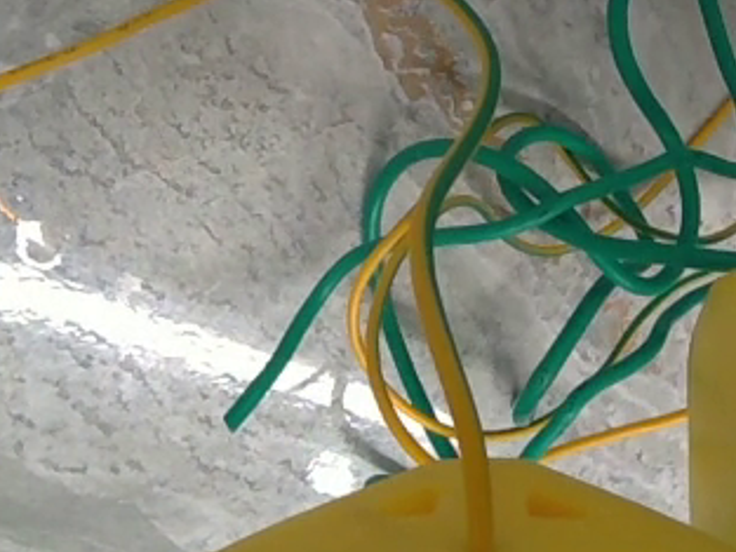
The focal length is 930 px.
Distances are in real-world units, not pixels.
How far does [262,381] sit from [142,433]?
0.022 m

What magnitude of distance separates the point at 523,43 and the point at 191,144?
57 millimetres

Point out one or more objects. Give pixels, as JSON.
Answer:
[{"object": "yellow cable", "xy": [450, 330]}]

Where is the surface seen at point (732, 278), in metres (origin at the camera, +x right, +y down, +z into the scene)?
(0.047, 0.000, 0.115)

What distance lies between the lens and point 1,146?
0.138 m

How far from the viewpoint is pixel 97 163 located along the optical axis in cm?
14.2

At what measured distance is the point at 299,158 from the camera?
0.151m

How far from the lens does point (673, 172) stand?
0.549 ft

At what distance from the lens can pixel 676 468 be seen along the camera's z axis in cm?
20.7

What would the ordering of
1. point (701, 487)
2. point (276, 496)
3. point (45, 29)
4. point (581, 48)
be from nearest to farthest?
point (701, 487) < point (45, 29) < point (581, 48) < point (276, 496)

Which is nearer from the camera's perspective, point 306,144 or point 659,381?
point 306,144

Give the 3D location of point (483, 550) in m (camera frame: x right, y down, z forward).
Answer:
(0.009, 0.021, 0.074)

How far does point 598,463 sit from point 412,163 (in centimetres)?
8.5

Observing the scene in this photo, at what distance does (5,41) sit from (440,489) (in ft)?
0.295

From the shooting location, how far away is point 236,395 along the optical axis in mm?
167

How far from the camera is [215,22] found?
5.40 inches

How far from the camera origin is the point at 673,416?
0.198m

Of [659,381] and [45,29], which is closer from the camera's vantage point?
[45,29]
